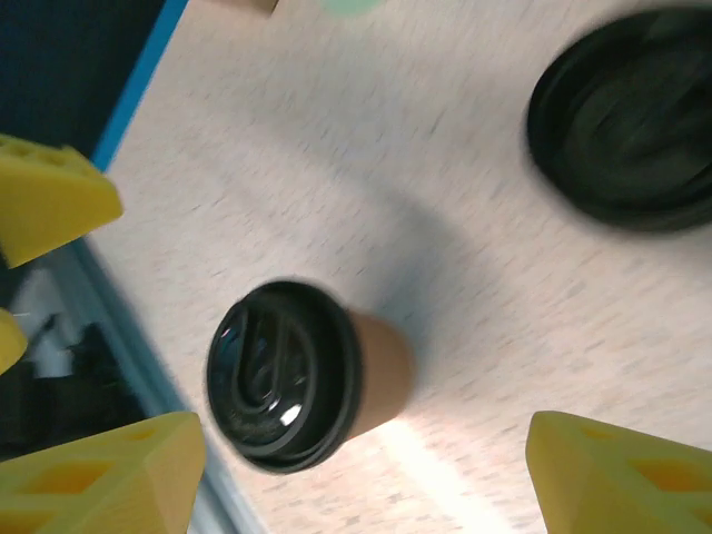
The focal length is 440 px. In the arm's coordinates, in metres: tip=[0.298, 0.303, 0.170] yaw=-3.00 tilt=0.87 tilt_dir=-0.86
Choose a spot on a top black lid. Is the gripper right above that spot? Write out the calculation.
Top black lid: at (285, 355)
Where the gripper would land: (534, 399)
Gap right in the picture ≈ -0.079 m
Gap up in the picture ≈ 0.021 m
Picture right, in the arm's axes = (cos(yaw), sin(yaw)) = (cos(-3.00), sin(-3.00)) = (-0.990, -0.141)
Picture up, in the arm's axes = (-sin(yaw), cos(yaw)) = (0.141, -0.990)
Move = gap right × picture right + gap up × picture up = -0.079 × (-0.990, -0.141) + 0.021 × (0.141, -0.990) = (0.081, -0.010) m
Target = tip + move = (0.298, 0.303) + (0.081, -0.010) = (0.379, 0.293) m
Distance to move = √(0.081² + (-0.010)²) = 0.082 m
Lined up (within 0.02 m)? 0.082 ≥ 0.02, so no
